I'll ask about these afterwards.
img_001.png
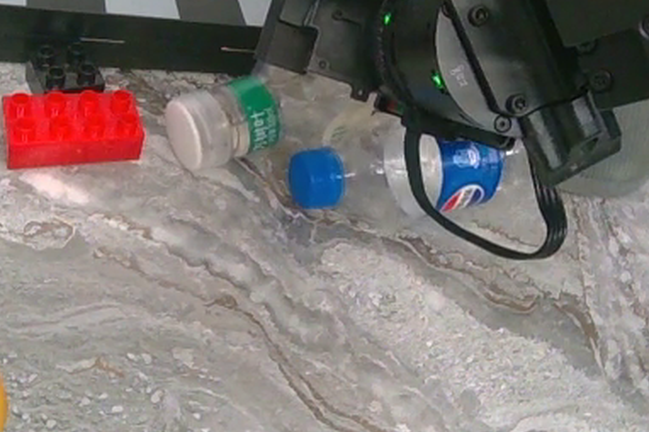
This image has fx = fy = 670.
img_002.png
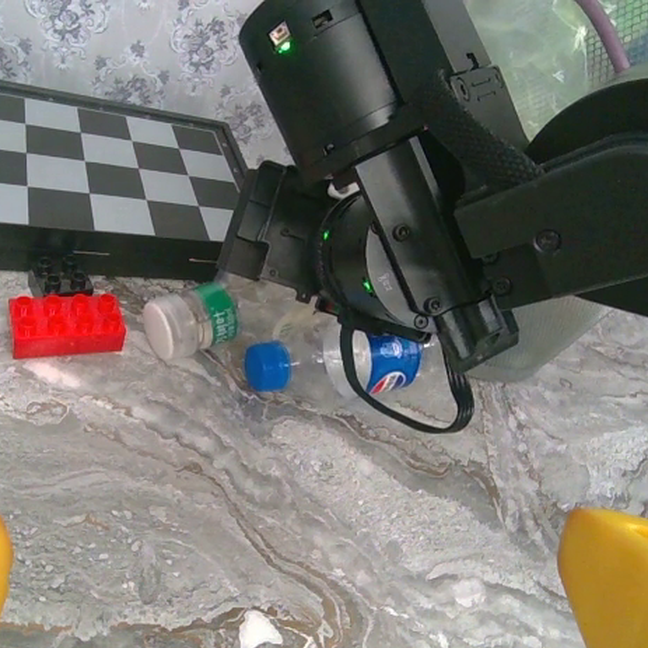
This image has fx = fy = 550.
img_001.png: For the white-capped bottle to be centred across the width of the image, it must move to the right.
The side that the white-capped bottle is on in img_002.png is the left.
